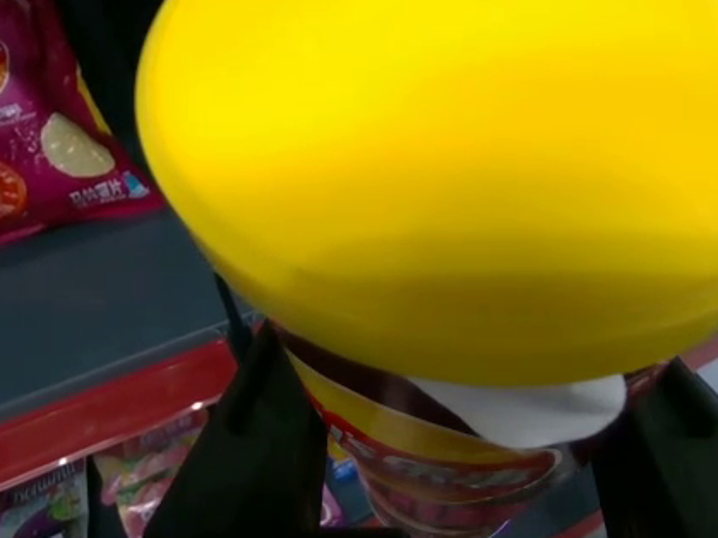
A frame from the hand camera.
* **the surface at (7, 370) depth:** 351 millimeters
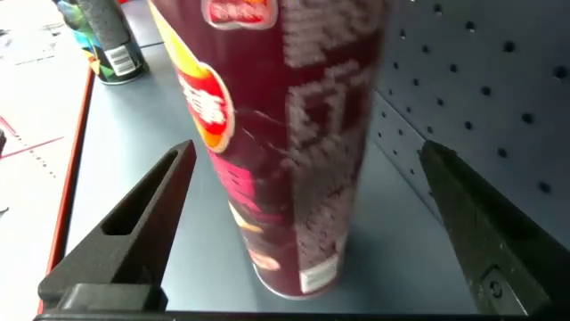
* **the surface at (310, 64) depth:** 76 millimeters
